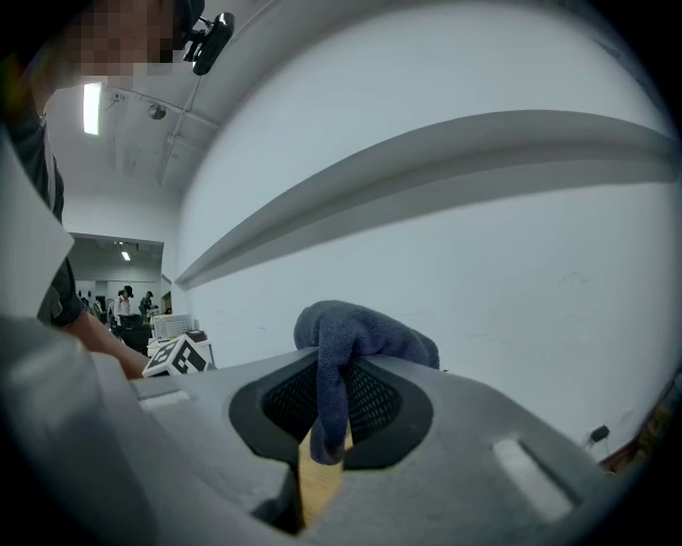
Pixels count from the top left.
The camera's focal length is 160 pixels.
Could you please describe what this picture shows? A fisheye view from a gripper shows a dark blue cloth draped over its jaws in a white-walled room, with a person at the left and others in the background.
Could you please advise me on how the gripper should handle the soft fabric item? Pinch a fold of it firmly and lift it slowly so that it doesn't slip or snag.
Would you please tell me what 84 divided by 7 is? 84 divided by 7 is 12.
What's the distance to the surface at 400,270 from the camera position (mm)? 446 millimeters
